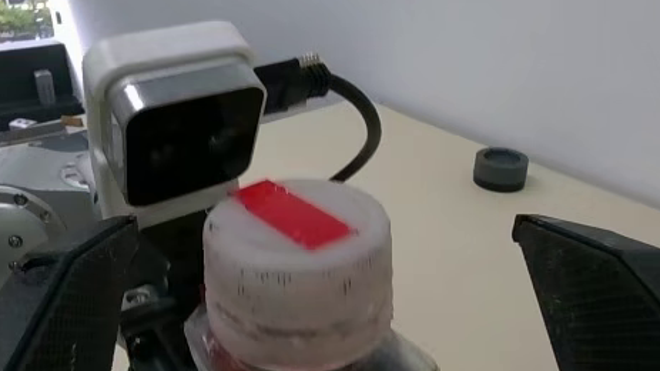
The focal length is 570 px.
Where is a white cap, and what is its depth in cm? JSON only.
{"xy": [294, 308], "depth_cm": 10.0}
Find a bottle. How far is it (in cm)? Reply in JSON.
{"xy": [300, 356], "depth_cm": 10.5}
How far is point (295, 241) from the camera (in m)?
0.10
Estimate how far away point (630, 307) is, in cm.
7.2
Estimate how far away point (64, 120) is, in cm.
98.2
